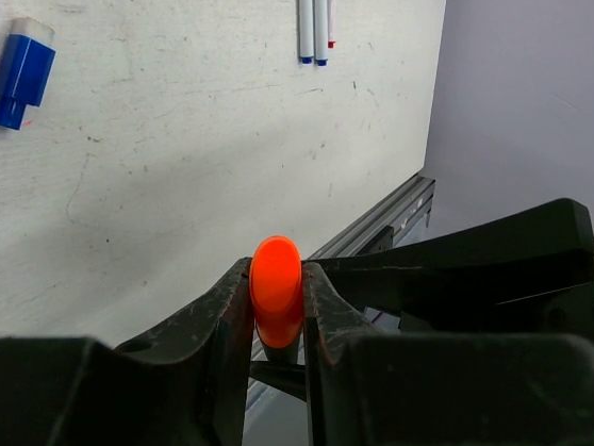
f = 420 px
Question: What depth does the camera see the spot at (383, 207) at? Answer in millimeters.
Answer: 569 millimeters

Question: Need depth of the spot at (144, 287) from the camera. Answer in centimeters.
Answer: 23.9 centimeters

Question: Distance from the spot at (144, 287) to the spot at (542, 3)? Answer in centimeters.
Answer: 61.3 centimeters

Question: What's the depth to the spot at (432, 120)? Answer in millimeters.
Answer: 685 millimeters

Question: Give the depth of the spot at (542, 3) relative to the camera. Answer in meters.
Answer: 0.551 meters

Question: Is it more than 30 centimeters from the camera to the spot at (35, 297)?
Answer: no

